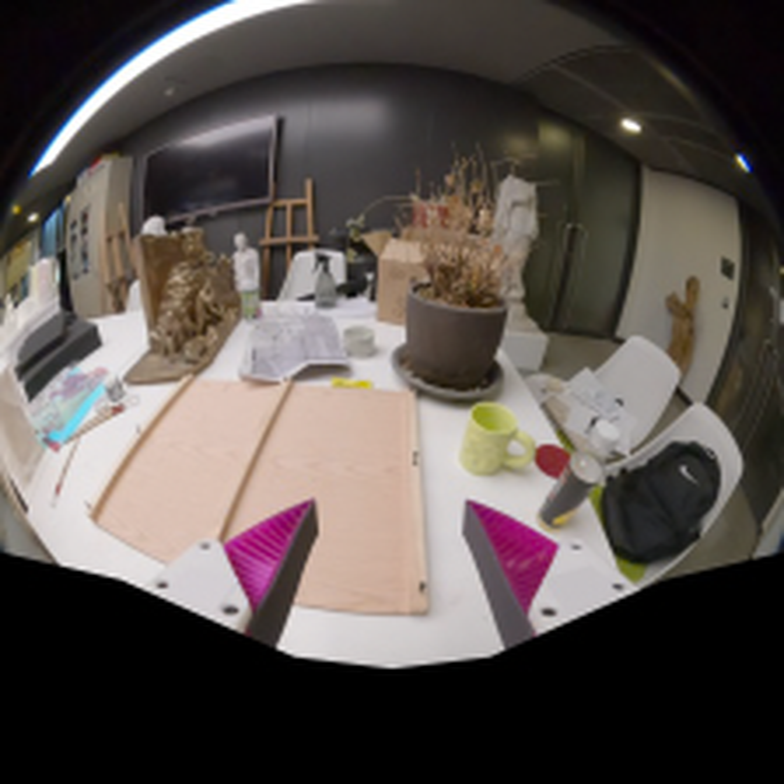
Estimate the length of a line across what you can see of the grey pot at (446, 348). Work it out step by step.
Real size ≈ 19.1 cm
Edges: (406, 329), (494, 352)
Size in pixels = √((494 - 406)² + (352 - 329)²) = 91 px
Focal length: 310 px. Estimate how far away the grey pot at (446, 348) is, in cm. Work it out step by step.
Distance from the camera = focal length · real size / size in pixels = 310 · 19.1 / 91 = 65.1 cm
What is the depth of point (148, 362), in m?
0.672
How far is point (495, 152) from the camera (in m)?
1.987
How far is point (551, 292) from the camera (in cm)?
289.8
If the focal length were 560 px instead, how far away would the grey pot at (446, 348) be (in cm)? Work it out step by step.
Distance from the camera = focal length · real size / size in pixels = 560 · 19.1 / 91 = 117.5 cm
